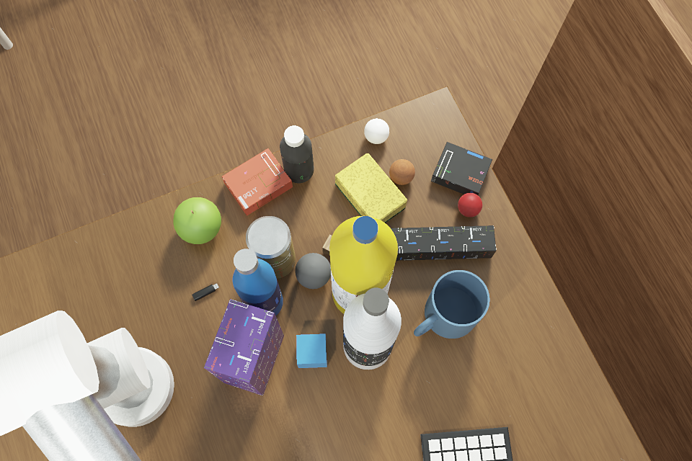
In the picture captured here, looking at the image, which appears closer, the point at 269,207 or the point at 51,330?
the point at 51,330

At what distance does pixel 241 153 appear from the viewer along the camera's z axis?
78.09 inches

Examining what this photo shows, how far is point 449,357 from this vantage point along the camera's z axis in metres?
1.09

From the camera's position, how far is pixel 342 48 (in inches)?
82.54

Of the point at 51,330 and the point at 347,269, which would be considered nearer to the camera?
the point at 51,330

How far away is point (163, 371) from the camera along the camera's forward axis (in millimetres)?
1047

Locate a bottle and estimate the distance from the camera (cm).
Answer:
[361, 258], 86.3 cm

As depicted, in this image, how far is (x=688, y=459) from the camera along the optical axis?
1.42m

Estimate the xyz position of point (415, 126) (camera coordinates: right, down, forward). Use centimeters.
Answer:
(12.1, -18.1, 122.1)

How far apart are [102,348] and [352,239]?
338 mm

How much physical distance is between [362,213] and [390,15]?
3.855ft

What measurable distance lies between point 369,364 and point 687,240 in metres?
0.56

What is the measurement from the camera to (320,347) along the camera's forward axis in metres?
1.05

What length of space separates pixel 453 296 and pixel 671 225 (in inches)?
15.17

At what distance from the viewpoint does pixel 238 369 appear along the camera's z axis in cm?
91.7

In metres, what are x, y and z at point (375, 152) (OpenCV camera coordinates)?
(0.050, -0.134, 1.204)

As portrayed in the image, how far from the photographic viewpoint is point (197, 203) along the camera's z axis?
43.39 inches

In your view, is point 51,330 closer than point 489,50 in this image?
Yes
